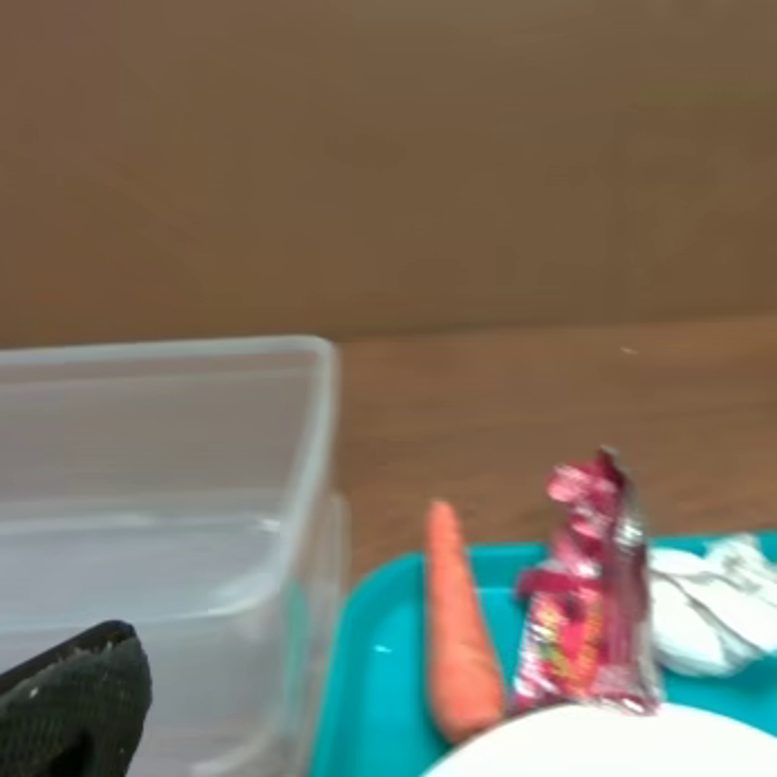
jaw alignment to the teal tray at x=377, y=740 - left by 1.8 in, down by 6.5 in
the red snack wrapper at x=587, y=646 left-right offset relative to the gripper - right by 1.5 in
gripper advance to level with the teal tray - 4.8 in
